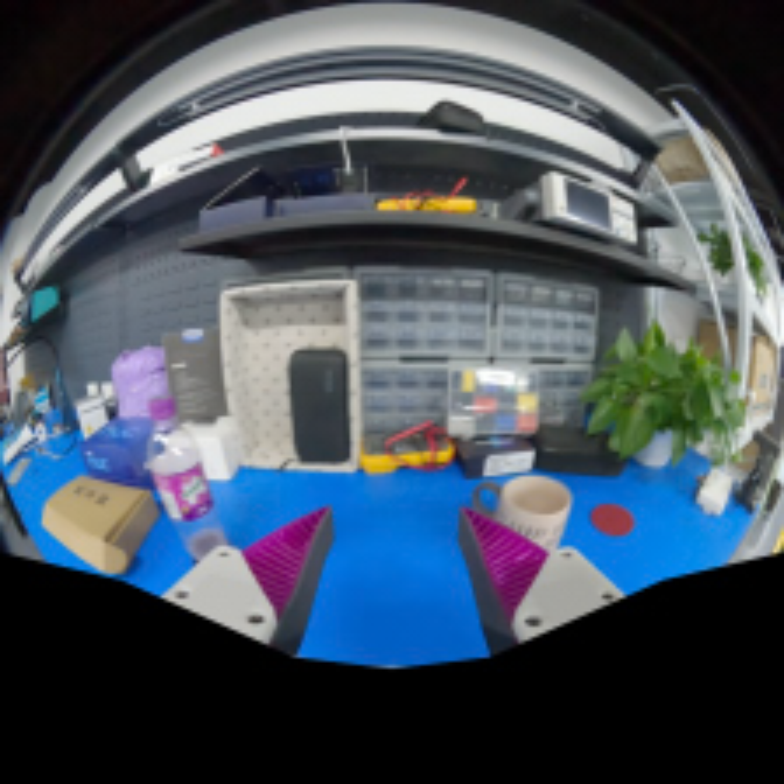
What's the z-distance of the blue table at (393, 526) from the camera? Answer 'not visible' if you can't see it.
16.4in
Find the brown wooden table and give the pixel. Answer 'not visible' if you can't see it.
not visible
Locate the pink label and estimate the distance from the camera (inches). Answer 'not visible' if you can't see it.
(183, 488), 9.1in
